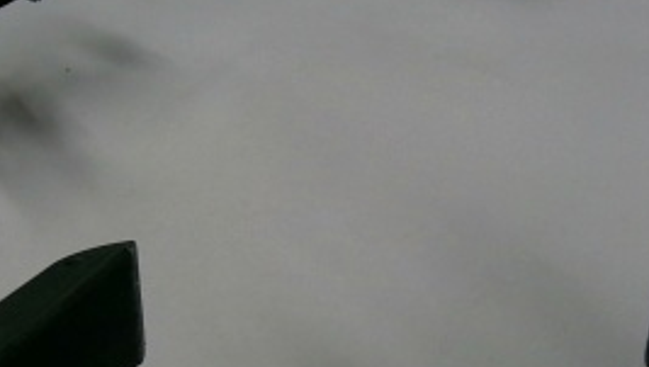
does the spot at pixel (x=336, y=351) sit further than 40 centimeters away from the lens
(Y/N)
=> N.
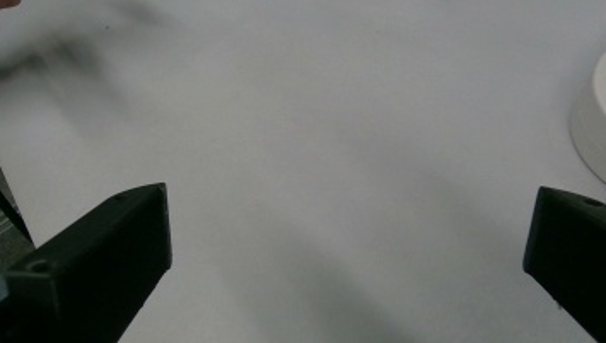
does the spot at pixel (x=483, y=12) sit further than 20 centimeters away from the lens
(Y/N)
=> Y.
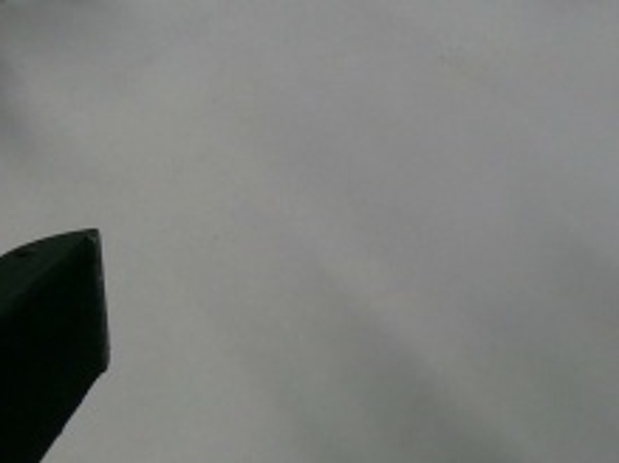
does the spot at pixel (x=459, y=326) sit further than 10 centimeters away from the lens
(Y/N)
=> Y.
